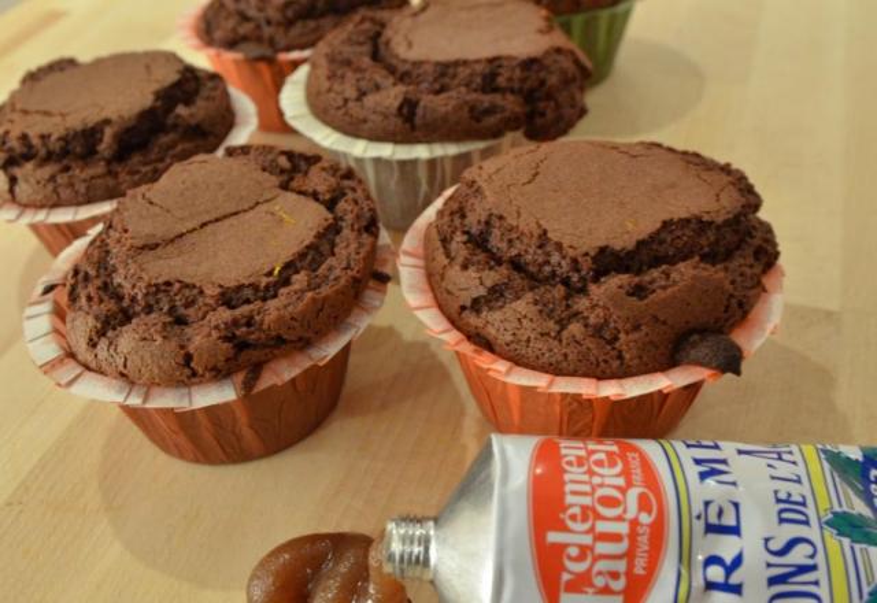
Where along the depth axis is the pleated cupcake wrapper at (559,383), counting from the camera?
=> 0.230 m
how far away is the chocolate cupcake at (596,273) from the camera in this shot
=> 0.235 m
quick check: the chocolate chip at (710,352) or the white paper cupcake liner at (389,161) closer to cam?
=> the chocolate chip
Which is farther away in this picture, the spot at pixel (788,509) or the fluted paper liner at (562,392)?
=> the fluted paper liner at (562,392)
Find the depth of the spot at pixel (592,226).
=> 0.239 m
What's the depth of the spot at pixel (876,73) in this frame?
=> 0.386 m
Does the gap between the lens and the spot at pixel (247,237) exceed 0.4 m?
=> no
